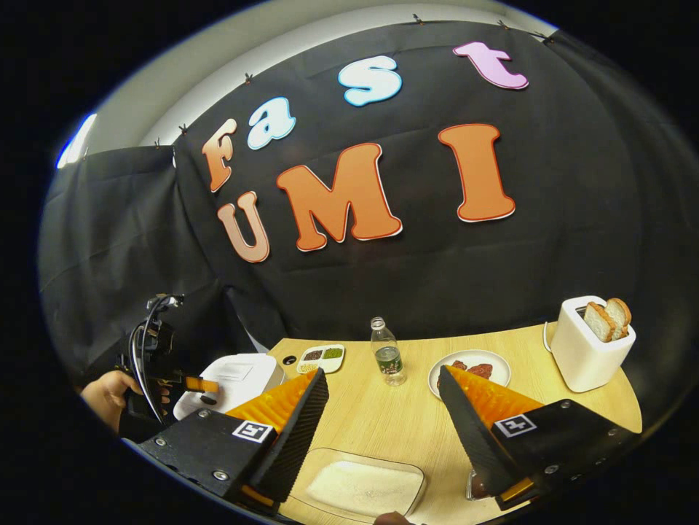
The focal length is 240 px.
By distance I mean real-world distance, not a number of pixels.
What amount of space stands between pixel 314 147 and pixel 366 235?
0.34m

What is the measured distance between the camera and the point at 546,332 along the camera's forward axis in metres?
0.45

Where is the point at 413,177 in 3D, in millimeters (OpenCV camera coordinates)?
(160, -252, 553)

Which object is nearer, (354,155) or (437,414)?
(437,414)

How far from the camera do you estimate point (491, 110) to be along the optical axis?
398 millimetres

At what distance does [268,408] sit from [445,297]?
24.86 inches

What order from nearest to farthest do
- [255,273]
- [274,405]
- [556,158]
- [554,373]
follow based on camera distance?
[274,405], [554,373], [556,158], [255,273]

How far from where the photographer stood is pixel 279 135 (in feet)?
2.08

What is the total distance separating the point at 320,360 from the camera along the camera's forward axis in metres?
0.68

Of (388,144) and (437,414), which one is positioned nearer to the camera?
(437,414)

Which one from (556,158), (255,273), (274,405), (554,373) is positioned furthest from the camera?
(255,273)

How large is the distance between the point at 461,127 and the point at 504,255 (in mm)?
408

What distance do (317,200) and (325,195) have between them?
1.33 inches

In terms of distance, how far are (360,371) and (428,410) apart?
9.96 inches

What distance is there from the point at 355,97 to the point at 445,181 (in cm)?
38.9

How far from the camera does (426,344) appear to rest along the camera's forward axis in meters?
0.63

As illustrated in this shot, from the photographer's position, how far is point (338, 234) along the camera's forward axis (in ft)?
2.26

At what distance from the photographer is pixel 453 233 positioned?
0.56 meters

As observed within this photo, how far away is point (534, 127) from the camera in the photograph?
364 mm

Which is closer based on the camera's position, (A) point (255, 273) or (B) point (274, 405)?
(B) point (274, 405)

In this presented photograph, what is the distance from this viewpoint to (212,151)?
757 millimetres

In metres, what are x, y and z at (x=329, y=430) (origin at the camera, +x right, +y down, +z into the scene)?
(-0.061, 0.423, 0.392)

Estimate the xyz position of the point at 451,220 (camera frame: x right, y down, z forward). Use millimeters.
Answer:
(263, -125, 554)
